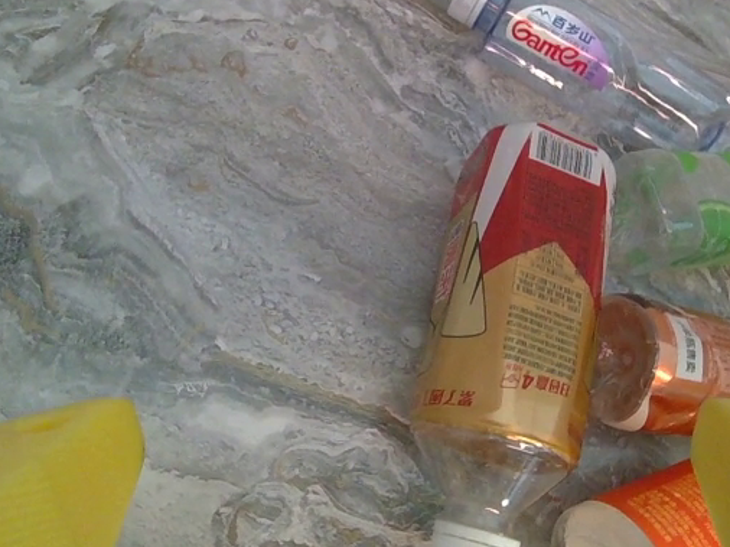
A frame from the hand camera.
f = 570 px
Input: Rotating the image by a half turn, which half holds the green-labelled bottle located at <720, 207>, left or right?
Output: Left
Input: To slide the green-labelled bottle located at <720, 207> to the horizontal centre of the photo, which way should it move, left or right?
Output: Left
